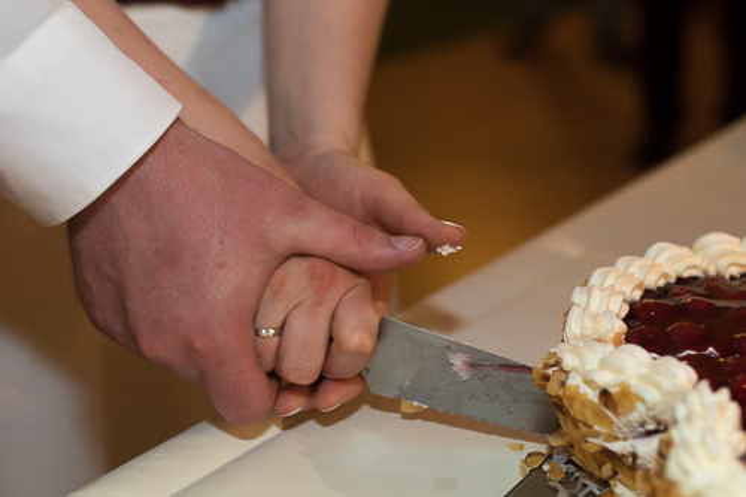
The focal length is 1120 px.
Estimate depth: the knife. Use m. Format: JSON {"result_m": 0.502}
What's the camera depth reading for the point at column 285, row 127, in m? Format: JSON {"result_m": 0.643}
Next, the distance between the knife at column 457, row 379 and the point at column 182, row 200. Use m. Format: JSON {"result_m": 0.144}
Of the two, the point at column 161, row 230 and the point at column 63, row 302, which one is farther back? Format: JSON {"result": "point at column 63, row 302"}
